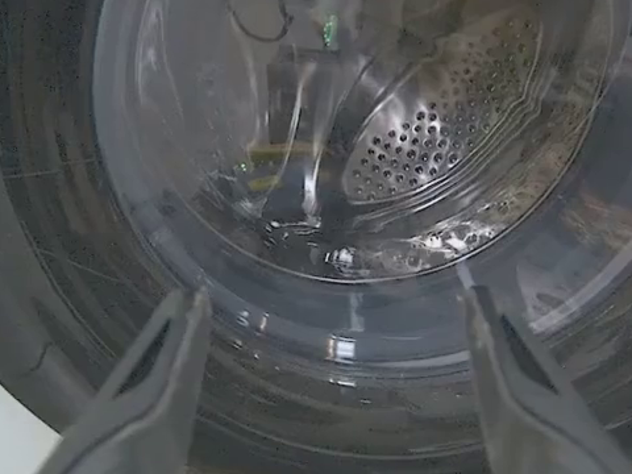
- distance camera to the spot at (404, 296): 41.0 cm.
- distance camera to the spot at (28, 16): 28.3 cm.
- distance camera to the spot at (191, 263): 37.3 cm.
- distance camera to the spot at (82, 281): 33.0 cm.
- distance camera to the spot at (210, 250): 37.8 cm.
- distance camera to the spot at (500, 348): 8.5 cm.
